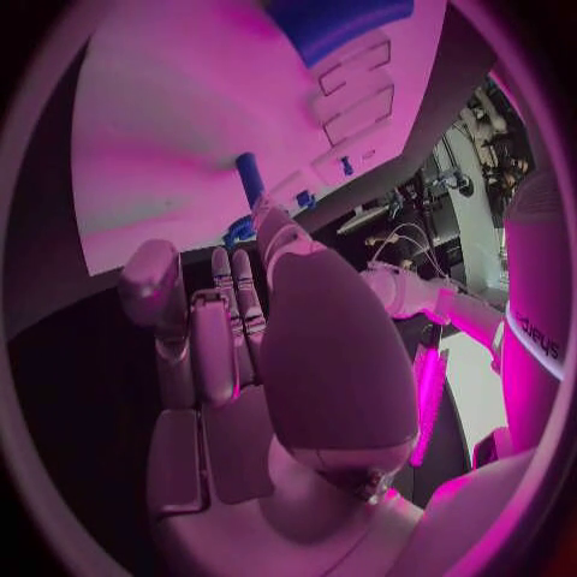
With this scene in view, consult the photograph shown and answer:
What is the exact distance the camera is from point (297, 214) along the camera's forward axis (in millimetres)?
389

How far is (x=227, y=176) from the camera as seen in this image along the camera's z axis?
0.132 metres

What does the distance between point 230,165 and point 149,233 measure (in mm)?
108

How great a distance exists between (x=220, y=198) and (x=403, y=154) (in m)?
0.368

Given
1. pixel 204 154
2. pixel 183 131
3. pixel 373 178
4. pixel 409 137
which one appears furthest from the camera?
pixel 373 178

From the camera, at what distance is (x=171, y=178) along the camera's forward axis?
0.308 ft

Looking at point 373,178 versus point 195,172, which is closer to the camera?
point 195,172

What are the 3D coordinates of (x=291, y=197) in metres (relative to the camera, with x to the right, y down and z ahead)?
(0.011, -0.120, 0.256)

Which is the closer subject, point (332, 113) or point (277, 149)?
point (332, 113)

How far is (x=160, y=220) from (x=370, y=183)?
0.470 meters

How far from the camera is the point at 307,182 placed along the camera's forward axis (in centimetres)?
22.4

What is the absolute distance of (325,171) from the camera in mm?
211

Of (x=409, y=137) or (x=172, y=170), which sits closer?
(x=172, y=170)

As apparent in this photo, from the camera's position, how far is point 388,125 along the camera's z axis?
14.0cm

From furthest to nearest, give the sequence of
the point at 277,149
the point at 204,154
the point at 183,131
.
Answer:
the point at 277,149, the point at 204,154, the point at 183,131

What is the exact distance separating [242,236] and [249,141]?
0.178 meters

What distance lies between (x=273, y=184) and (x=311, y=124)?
88mm

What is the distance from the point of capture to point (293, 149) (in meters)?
0.146

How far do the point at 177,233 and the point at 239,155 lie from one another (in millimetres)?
122

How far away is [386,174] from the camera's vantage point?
1.133 ft

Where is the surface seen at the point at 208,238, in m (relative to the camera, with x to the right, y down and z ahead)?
(-0.131, -0.067, 0.257)

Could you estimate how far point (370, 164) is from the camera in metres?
0.240

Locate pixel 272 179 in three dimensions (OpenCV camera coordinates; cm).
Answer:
(-1.5, -10.7, 18.4)
